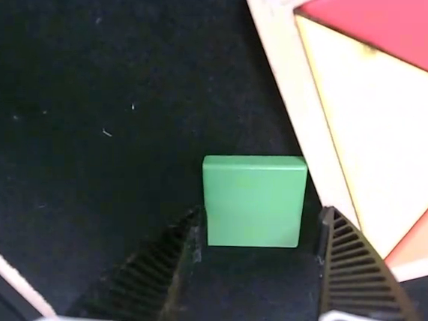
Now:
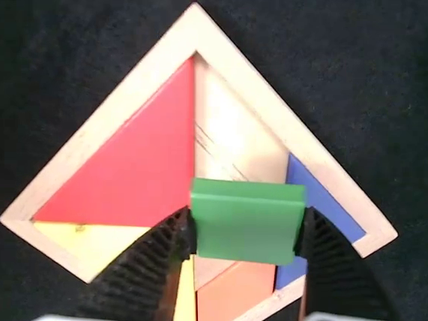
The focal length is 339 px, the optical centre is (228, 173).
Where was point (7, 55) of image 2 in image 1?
out of view
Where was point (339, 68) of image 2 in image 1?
out of view
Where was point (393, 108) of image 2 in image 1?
out of view
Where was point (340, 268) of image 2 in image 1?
on the gripper
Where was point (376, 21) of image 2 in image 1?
out of view
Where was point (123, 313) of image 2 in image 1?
on the gripper
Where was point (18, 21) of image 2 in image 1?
out of view
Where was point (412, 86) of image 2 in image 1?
out of view
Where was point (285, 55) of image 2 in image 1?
out of view
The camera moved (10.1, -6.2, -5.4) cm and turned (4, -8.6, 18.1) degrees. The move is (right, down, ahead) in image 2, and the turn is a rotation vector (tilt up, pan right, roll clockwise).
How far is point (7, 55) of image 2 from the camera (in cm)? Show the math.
Match in image 1: out of view, so can't triangulate
Depth by eye ≈ 12.3 cm
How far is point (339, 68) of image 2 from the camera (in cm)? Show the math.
Match in image 1: out of view, so can't triangulate
Depth by eye ≈ 12.3 cm
